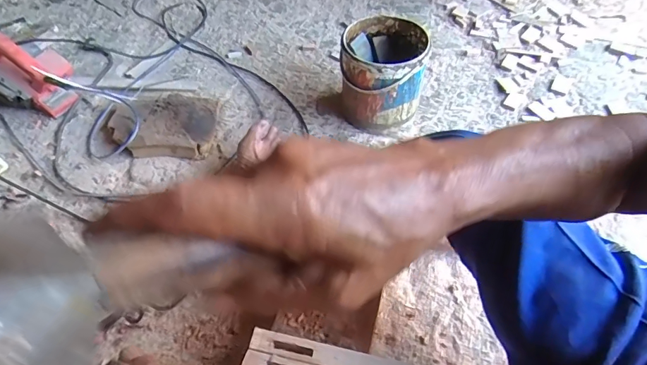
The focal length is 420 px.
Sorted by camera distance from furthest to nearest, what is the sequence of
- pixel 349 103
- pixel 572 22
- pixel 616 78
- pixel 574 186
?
pixel 572 22 > pixel 616 78 > pixel 349 103 > pixel 574 186

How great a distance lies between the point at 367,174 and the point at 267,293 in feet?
0.233

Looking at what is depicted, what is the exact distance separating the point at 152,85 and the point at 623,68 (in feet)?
3.949

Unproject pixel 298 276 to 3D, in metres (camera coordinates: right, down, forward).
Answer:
(-0.011, 0.042, 0.191)

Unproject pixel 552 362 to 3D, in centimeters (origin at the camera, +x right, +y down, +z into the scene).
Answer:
(24.6, 19.3, 45.4)

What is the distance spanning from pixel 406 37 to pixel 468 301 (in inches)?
22.37

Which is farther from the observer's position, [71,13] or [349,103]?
[71,13]

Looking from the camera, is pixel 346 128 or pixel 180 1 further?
pixel 180 1

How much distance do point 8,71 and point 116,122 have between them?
26.4 centimetres

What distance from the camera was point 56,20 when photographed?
1224 mm

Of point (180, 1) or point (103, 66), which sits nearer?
point (103, 66)

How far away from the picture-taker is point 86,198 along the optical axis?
0.858 meters

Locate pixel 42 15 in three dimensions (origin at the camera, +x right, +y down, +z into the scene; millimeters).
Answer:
(-822, -488, 1237)

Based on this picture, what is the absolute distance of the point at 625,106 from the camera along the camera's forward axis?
1031 millimetres

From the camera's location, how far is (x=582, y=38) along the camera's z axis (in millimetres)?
1155

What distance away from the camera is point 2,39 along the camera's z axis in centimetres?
90.0

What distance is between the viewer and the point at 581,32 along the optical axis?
1165mm

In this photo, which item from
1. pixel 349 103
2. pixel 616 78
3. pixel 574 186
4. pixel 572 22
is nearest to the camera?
pixel 574 186

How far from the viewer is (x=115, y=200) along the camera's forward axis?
34.25 inches

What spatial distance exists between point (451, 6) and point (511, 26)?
0.185 metres

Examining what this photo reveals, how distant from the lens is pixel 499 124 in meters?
0.983

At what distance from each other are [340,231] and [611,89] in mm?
1154

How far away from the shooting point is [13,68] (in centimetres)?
92.7
